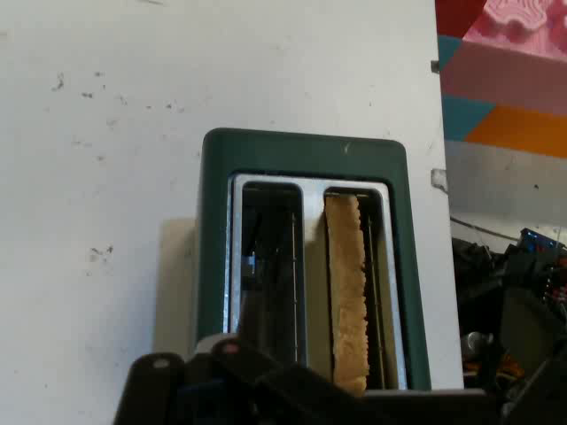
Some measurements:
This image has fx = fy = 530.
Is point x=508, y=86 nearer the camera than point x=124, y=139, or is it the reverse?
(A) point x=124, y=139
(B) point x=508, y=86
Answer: (A) point x=124, y=139
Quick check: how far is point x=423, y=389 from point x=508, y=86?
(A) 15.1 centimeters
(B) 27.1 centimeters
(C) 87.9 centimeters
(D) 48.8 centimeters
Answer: (C) 87.9 centimeters
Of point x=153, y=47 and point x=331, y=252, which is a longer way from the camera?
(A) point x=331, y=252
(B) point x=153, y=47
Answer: (B) point x=153, y=47
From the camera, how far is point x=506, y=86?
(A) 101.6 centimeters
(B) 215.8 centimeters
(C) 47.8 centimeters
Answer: (A) 101.6 centimeters
